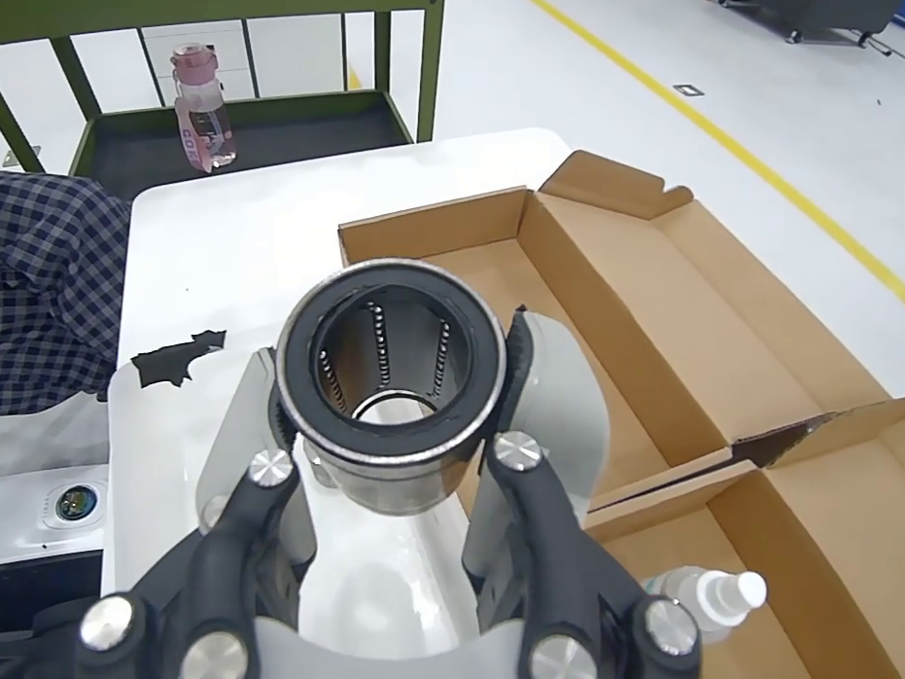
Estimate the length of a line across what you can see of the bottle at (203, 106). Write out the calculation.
True span ~ 8.7 cm
Edge pixels: (177, 112), (224, 102)
Apparent span = sqrt((224 - 177)**2 + (112 - 102)**2) = 48 px
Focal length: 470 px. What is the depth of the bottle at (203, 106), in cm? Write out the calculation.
Depth = focal length * true span / apparent span = 470 * 8.7 / 48 = 85.2 cm
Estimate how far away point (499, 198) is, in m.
0.485
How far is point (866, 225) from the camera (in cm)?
151.9
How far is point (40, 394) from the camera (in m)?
0.628
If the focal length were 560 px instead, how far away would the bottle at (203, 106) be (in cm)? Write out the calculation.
Depth = focal length * true span / apparent span = 560 * 8.7 / 48 = 101.5 cm
